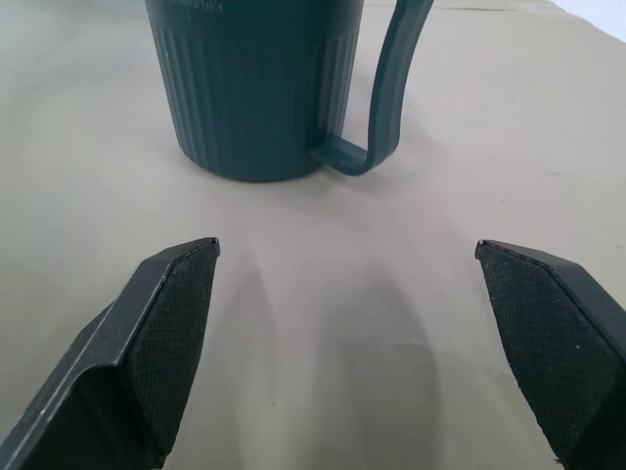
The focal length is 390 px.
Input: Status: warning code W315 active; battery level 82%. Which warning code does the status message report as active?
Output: W315
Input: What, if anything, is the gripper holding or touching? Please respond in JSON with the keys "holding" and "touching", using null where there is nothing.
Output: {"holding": null, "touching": null}
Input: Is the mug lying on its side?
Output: No, the mug is standing upright.
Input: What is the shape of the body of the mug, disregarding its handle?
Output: A cylinder tapering towards the base
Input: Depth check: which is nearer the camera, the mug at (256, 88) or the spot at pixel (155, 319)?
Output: The spot at pixel (155, 319).
